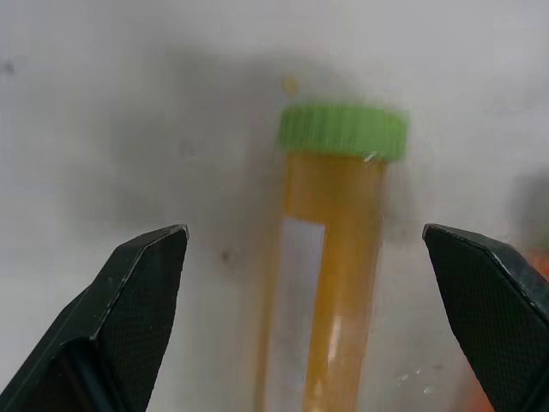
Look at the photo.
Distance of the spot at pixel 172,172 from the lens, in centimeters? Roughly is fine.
11
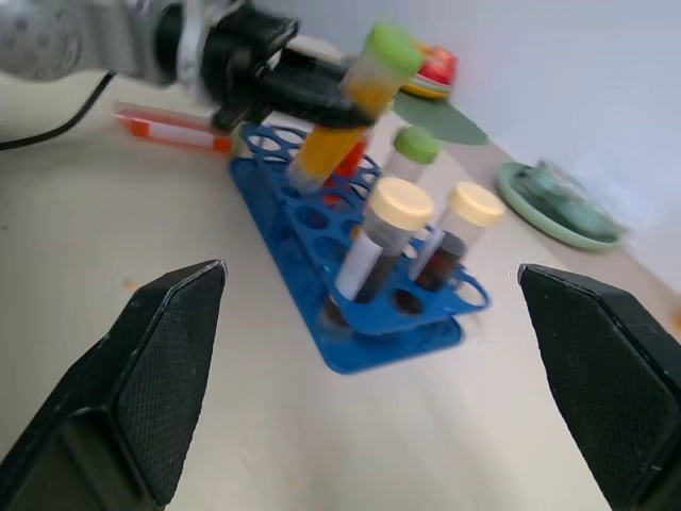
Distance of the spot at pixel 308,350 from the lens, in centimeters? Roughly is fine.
28
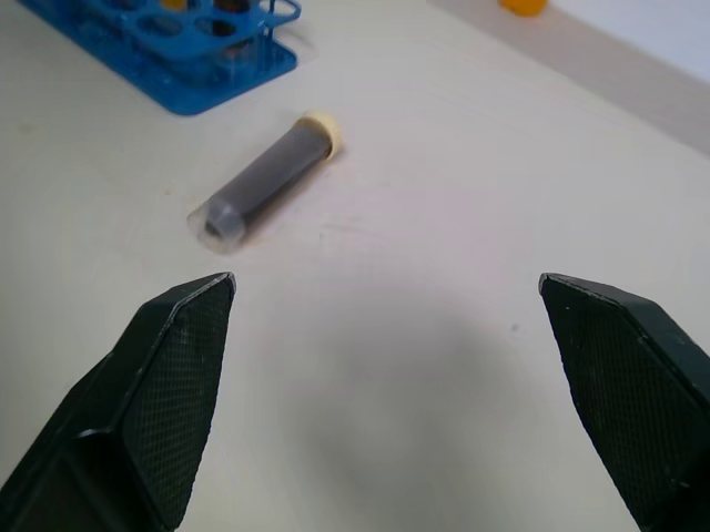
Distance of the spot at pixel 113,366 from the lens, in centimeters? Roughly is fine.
6
